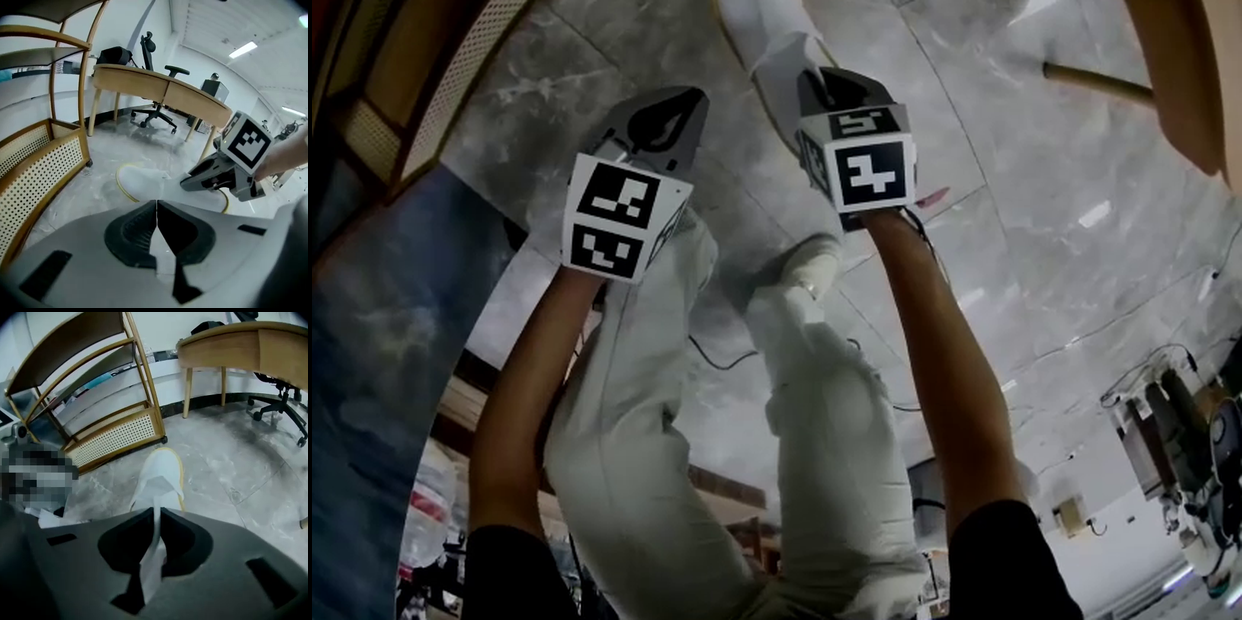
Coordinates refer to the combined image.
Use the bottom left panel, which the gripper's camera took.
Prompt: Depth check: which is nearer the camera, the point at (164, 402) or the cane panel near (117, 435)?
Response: The cane panel near (117, 435), I think.

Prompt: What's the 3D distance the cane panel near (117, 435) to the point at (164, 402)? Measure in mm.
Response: 427 mm

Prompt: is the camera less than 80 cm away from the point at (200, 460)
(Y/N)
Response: Y

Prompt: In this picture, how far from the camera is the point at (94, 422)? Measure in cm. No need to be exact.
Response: Roughly 54 cm from the viewpoint.

